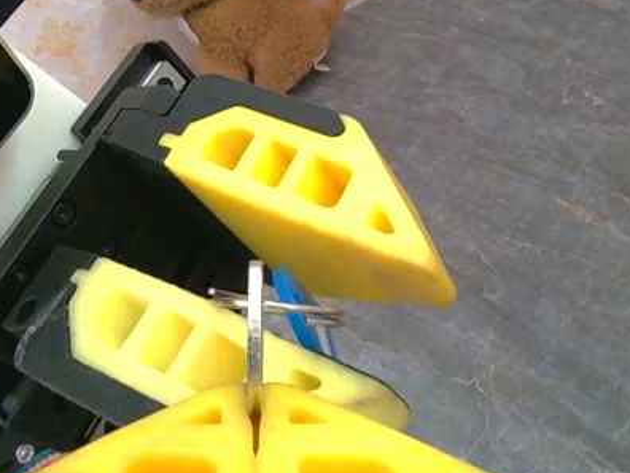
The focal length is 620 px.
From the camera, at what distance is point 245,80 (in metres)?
0.64

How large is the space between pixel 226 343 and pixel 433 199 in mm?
444

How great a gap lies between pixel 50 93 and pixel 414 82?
0.52m

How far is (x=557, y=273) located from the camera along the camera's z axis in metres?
0.47

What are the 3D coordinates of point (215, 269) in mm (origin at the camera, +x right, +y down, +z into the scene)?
(-28, 9, 174)

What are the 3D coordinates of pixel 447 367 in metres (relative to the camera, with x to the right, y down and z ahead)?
(0.091, 0.090, 0.451)

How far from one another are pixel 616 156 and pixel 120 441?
52.8cm

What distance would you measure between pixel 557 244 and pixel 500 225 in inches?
1.74

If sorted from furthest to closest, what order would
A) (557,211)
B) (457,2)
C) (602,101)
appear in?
(457,2)
(602,101)
(557,211)

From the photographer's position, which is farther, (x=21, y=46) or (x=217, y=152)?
(x=21, y=46)

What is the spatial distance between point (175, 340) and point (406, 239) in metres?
0.05

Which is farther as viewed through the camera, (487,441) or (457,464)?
(487,441)

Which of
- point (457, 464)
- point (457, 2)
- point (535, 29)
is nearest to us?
point (457, 464)

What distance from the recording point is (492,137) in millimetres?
563

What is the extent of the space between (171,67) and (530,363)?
1.162 ft

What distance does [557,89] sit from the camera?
22.76 inches

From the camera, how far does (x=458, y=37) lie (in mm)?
654

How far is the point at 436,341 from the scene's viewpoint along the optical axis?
46.4 cm

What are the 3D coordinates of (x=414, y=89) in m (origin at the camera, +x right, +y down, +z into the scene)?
(0.099, -0.147, 0.623)

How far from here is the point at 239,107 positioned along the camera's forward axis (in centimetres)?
13.8

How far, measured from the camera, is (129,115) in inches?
5.73

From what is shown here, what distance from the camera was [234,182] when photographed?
0.423ft

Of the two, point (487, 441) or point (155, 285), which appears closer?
point (155, 285)
